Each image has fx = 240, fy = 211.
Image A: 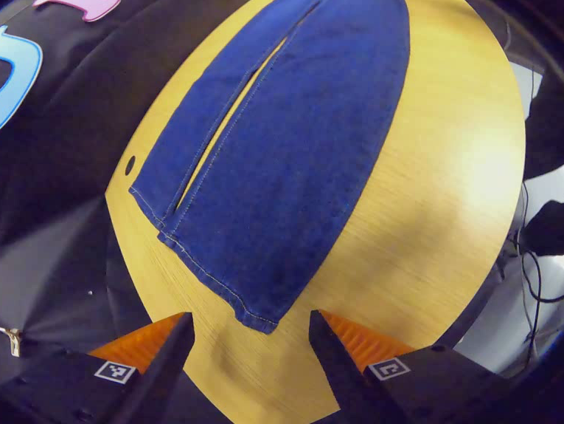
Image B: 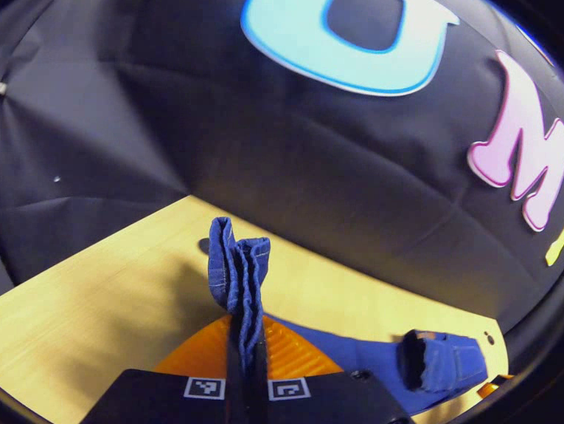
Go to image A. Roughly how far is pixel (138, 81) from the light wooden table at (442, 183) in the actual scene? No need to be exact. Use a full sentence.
Going straight from pixel (138, 81) to the light wooden table at (442, 183) covers 25 in.
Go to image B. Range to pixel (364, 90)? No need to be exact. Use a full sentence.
Pixel (364, 90) has a depth from the camera of 10 in.
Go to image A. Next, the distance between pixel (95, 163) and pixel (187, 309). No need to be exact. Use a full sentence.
A straight line from pixel (95, 163) to pixel (187, 309) would be 20 in long.
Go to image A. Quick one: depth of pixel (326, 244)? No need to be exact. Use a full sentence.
The distance from the camera to pixel (326, 244) comes out to 6 in.
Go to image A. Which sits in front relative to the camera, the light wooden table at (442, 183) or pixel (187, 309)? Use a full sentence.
Of pixel (187, 309) and the light wooden table at (442, 183), the one nearer the lens is the light wooden table at (442, 183).
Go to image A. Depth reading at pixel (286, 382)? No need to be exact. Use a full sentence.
From the look of it, pixel (286, 382) is 5 in from the camera.
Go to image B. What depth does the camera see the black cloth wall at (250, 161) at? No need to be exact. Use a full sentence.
The black cloth wall at (250, 161) lies at roughly 15 in from the camera.
